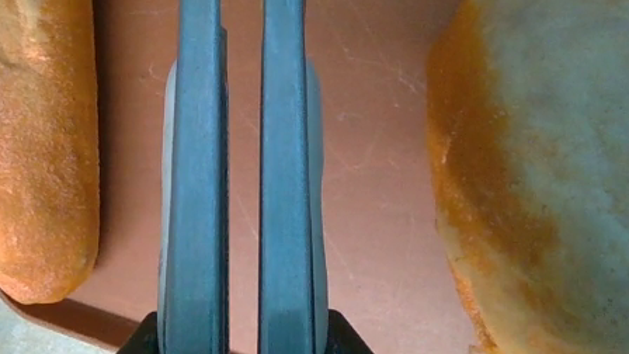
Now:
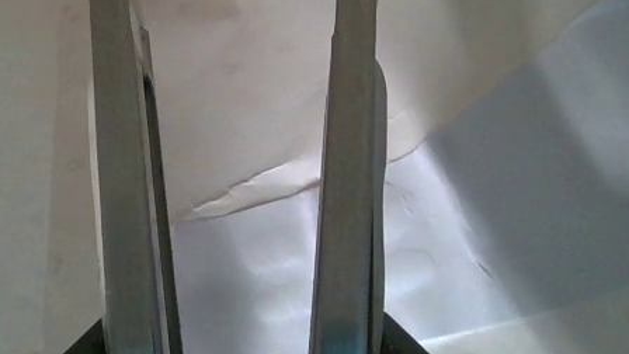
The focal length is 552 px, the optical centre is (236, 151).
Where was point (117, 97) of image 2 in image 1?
moved
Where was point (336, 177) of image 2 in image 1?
moved
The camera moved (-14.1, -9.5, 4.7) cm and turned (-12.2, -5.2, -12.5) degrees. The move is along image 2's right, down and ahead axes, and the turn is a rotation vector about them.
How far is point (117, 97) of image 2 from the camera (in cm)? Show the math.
Match in image 1: it moved, so can't triangulate
Depth by eye ≈ 9.2 cm
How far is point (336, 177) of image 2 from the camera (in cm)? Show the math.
Match in image 1: it moved, so can't triangulate
Depth by eye ≈ 8.6 cm
